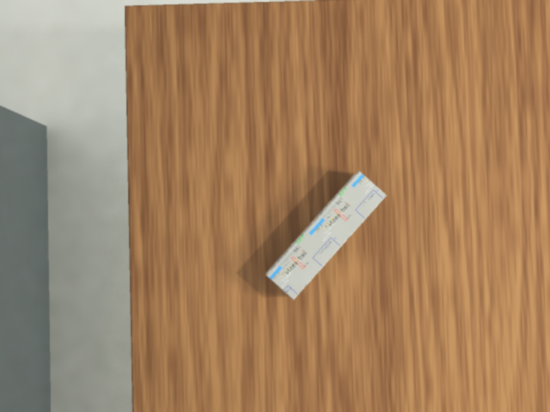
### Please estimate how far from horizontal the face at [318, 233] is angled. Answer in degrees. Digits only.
0

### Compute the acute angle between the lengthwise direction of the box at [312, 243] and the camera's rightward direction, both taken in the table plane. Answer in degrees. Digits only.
48

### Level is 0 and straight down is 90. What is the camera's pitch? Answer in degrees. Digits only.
88

